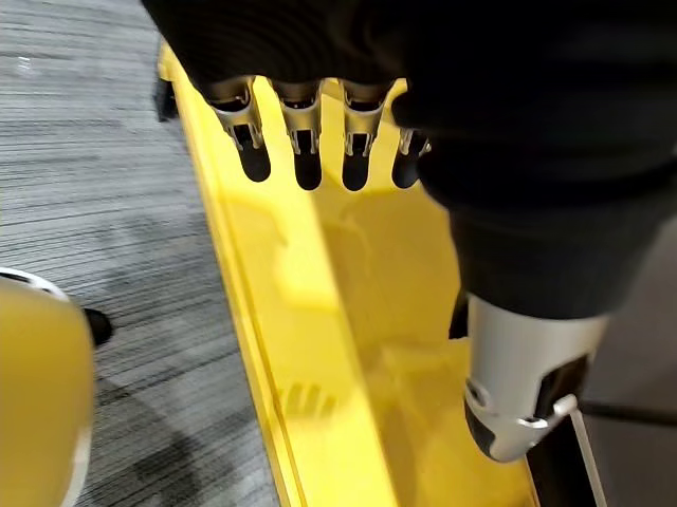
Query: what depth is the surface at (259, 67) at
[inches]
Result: 2.7 in.
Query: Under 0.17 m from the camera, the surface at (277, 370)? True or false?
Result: False.
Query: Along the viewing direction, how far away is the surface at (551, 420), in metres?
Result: 0.079 m.
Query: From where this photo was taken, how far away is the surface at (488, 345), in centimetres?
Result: 7.5 cm.
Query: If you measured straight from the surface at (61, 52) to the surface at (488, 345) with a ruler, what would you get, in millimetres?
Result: 803 mm.
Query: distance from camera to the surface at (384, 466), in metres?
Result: 0.410 m.
